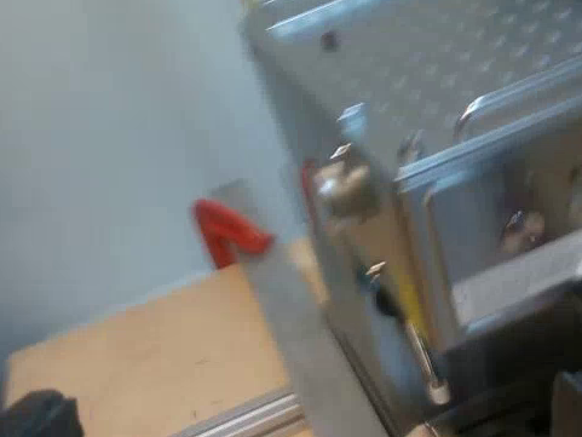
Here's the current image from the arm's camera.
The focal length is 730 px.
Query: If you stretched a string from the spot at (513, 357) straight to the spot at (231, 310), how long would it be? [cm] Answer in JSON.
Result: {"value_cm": 34.1}
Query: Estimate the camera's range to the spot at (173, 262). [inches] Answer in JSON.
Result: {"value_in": 34.2}
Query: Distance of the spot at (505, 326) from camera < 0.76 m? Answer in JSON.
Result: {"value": true}
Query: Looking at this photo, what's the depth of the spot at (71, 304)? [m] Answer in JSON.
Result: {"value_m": 0.857}
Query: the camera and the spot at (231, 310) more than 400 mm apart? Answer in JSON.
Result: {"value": true}
